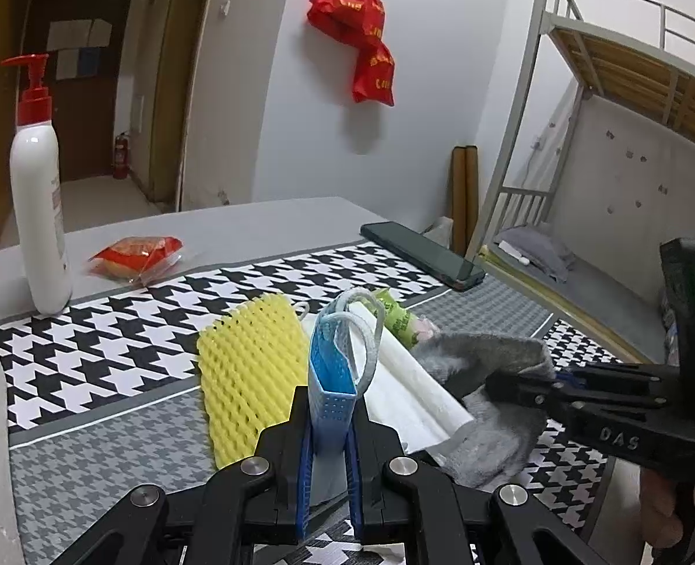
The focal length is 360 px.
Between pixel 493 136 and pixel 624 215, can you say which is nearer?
pixel 624 215

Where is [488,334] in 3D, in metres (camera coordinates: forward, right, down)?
(0.211, 0.088, 0.031)

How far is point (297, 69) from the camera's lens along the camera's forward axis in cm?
117.4

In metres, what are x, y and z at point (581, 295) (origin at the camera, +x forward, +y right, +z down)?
(1.286, 0.988, 0.040)

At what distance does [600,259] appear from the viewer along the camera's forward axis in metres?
1.776

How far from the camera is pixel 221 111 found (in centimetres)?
141.8

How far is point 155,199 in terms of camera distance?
8.020 ft

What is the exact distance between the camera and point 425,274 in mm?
416

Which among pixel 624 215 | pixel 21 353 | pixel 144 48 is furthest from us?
pixel 144 48

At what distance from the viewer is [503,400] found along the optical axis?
0.197 meters

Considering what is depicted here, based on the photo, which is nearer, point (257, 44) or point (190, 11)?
point (257, 44)

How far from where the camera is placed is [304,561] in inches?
4.86

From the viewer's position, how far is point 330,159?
1504 mm

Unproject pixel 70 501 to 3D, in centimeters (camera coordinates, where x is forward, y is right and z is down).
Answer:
(10.8, -13.2, 10.3)

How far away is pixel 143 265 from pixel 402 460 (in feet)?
0.893

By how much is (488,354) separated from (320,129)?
137.1 cm

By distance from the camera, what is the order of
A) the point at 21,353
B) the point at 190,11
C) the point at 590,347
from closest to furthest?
the point at 21,353 → the point at 590,347 → the point at 190,11

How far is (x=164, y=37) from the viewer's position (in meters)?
1.845

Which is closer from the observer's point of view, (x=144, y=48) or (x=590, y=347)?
(x=590, y=347)

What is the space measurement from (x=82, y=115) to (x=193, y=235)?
3486 millimetres

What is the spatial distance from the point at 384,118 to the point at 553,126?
114.4 cm

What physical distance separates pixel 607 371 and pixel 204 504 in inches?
9.24

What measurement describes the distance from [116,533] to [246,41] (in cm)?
158.8
